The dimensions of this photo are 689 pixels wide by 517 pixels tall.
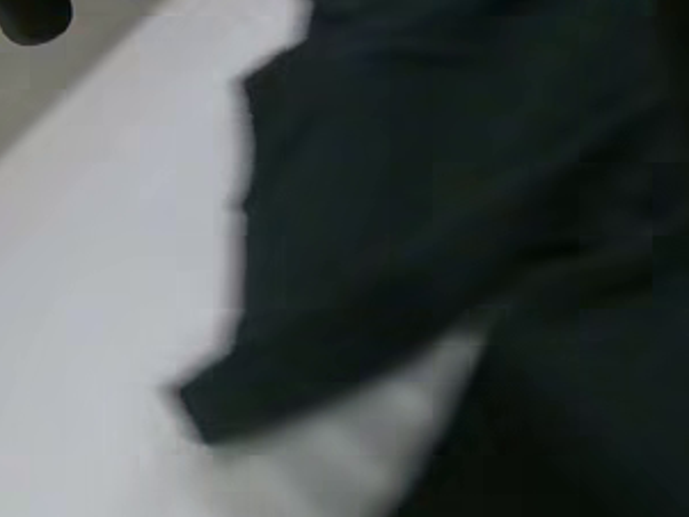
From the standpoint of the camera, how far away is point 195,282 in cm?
40.2

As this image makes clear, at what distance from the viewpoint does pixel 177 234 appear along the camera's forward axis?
0.441m

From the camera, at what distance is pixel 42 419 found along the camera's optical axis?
394 mm

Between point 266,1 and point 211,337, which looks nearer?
point 211,337

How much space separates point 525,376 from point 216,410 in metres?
0.115

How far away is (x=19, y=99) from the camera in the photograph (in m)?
0.705

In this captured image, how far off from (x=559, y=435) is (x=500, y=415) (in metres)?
0.021

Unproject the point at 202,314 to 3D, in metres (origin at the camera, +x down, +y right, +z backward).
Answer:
(0.024, -0.061, -0.381)

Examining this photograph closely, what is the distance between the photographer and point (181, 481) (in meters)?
0.318

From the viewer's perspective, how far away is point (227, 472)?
1.014 feet

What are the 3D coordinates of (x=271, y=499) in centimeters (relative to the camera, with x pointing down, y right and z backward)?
(7.9, -2.4, -29.0)

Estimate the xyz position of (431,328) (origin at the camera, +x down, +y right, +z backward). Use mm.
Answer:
(24, 29, -305)

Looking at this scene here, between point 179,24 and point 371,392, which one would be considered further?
point 179,24

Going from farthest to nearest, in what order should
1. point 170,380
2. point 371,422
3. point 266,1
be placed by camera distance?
point 266,1 > point 170,380 > point 371,422

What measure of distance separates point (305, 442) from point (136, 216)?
8.79 inches

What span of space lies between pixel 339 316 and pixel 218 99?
0.830 feet

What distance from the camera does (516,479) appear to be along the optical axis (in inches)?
9.86

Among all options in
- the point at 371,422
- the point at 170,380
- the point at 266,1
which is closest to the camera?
the point at 371,422

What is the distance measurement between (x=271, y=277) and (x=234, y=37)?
0.275m

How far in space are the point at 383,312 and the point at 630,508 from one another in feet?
0.361

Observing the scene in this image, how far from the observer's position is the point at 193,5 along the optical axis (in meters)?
0.680

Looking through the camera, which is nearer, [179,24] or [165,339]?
[165,339]

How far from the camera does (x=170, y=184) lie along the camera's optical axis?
484mm
